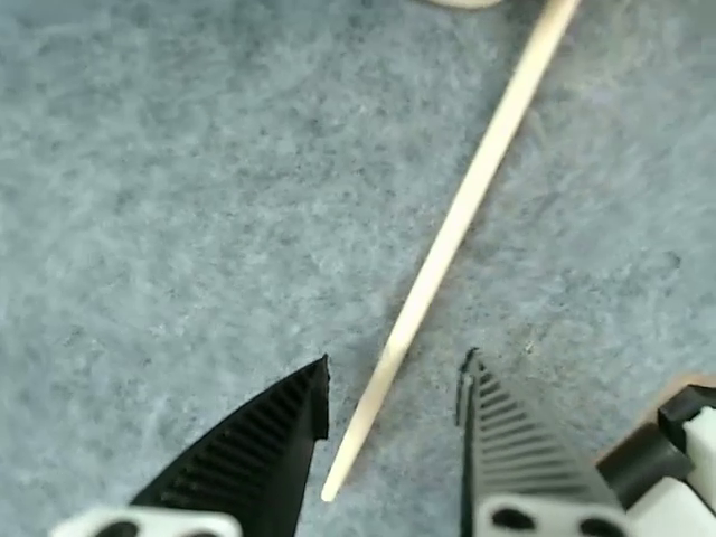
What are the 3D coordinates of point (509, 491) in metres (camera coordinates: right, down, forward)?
(0.023, 0.033, 0.076)

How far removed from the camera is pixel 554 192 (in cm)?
12.6

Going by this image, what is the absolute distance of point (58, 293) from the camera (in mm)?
116

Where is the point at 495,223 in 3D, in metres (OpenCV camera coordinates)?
(0.035, -0.011, 0.127)

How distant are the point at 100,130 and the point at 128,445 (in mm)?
90

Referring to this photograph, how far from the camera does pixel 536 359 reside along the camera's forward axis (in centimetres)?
15.4

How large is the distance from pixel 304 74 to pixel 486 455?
7.9 cm

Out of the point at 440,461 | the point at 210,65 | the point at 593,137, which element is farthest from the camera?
the point at 440,461

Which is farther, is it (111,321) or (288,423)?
(111,321)

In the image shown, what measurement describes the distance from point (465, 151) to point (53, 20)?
0.278ft

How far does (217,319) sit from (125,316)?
21mm

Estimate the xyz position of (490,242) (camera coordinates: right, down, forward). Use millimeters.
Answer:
(34, -7, 130)

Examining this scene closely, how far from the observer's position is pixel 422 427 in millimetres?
162

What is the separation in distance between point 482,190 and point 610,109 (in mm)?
34

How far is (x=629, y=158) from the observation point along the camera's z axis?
0.407 ft

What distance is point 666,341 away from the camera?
0.516ft

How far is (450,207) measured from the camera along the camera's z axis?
12.2cm

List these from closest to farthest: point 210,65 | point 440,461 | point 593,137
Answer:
1. point 210,65
2. point 593,137
3. point 440,461

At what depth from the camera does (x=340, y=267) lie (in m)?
0.126

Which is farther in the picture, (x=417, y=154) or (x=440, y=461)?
(x=440, y=461)

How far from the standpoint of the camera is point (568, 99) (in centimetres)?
11.3

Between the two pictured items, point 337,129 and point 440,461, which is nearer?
point 337,129

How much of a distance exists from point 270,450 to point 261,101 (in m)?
0.068
